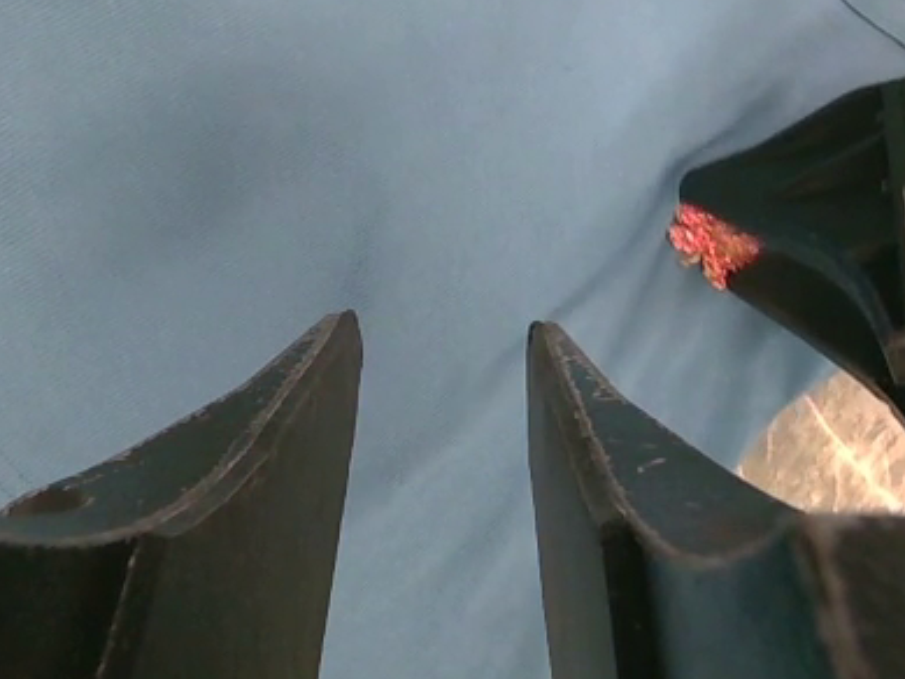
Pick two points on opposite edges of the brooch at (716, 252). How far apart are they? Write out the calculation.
Physical size ~ 3.3 cm
Endpoints: (670, 227), (744, 267)
Apparent size = sqrt((744 - 670)**2 + (267 - 227)**2) = 84 px
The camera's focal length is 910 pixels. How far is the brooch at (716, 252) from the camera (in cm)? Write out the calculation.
Distance = focal length * physical size / apparent size = 910 * 3.3 / 84 = 35.8 cm
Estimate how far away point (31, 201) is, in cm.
25.2
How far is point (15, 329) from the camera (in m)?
0.251
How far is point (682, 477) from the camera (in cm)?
8.3
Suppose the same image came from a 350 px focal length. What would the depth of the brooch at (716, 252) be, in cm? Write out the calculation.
Distance = focal length * physical size / apparent size = 350 * 3.3 / 84 = 13.8 cm
